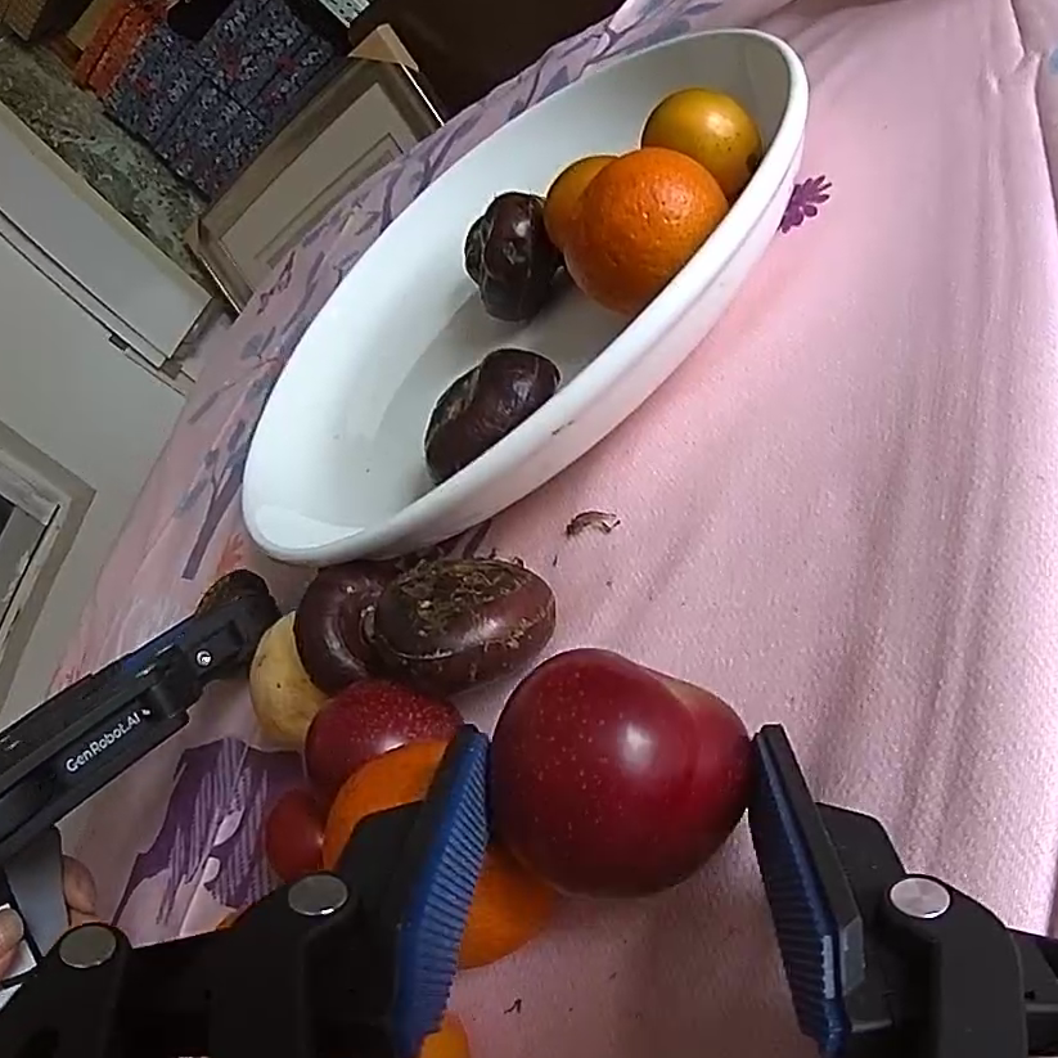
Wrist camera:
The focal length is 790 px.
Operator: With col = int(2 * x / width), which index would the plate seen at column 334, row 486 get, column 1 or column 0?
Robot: Column 0.
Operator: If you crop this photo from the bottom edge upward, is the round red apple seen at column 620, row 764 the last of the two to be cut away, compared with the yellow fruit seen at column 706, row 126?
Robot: No.
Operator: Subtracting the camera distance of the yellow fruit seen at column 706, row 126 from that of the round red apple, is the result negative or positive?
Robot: Negative.
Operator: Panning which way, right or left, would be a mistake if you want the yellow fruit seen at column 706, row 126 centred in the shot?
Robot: Left.
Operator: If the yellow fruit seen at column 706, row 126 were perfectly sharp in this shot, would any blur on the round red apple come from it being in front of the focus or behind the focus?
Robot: In front of the focus.
